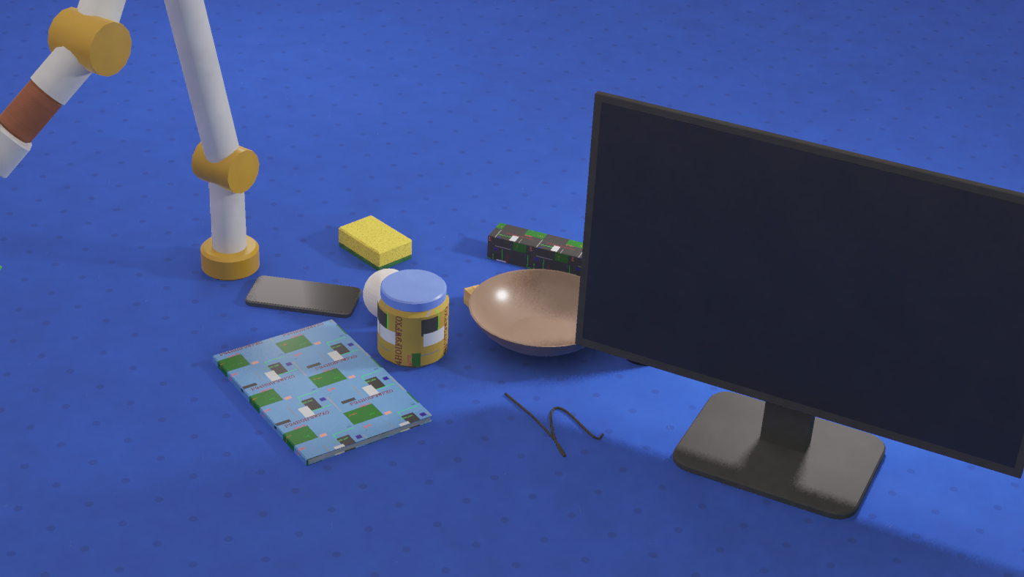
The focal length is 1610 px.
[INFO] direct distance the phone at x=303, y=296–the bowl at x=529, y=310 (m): 0.30
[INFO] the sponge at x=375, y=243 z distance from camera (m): 2.22
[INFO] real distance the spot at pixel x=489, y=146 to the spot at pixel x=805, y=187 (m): 0.92
